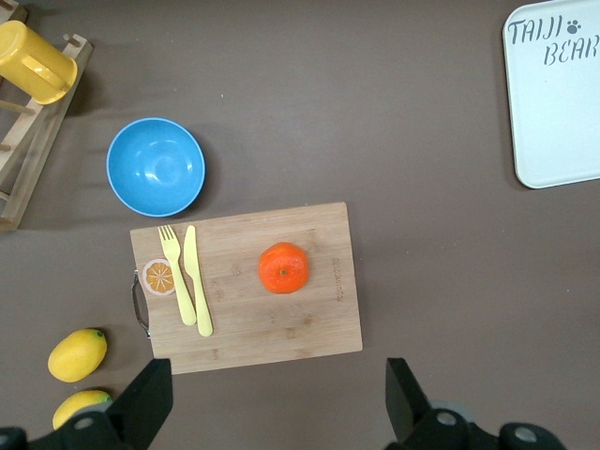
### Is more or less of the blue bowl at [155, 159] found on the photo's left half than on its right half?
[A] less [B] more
[B]

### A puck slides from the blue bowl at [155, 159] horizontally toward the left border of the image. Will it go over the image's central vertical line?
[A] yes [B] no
[B]

